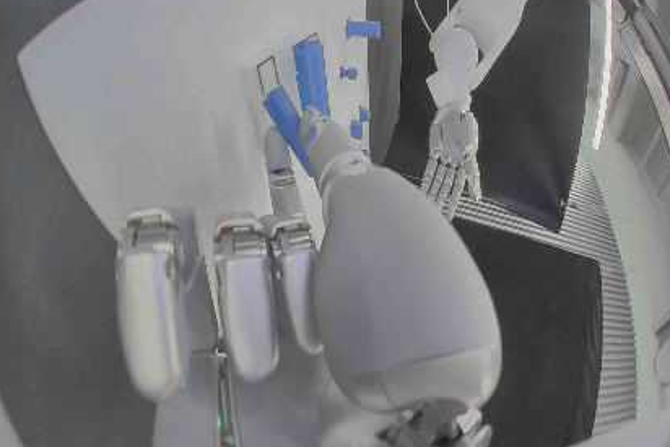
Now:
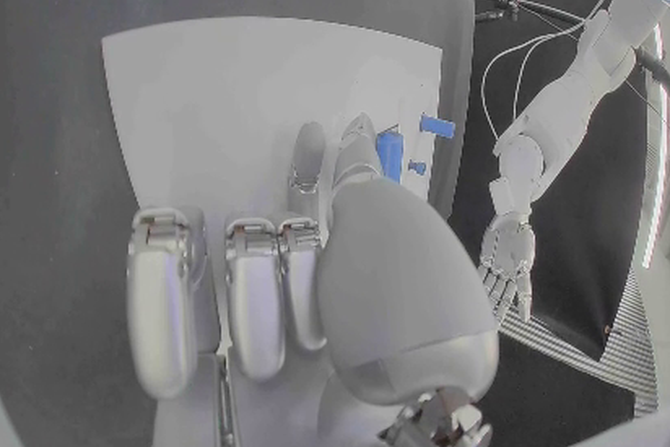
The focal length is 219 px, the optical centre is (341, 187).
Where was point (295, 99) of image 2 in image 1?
[211, 33]
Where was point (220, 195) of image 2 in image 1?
[157, 150]
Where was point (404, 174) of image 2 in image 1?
[333, 83]
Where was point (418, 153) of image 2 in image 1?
[348, 59]
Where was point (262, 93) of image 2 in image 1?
[177, 36]
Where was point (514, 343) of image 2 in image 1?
[470, 225]
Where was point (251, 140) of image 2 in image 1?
[175, 86]
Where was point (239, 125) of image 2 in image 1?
[161, 75]
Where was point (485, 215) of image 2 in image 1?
[429, 109]
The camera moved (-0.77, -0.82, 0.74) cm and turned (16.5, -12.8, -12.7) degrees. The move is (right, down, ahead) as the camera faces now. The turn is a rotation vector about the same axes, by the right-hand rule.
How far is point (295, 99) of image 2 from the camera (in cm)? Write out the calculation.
In image 1: (211, 33)
Lens distortion: too large to triangulate
Estimated depth ~ 12.7 cm
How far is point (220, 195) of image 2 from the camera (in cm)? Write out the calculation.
In image 1: (157, 150)
Lens distortion: too large to triangulate
Estimated depth ~ 10.2 cm
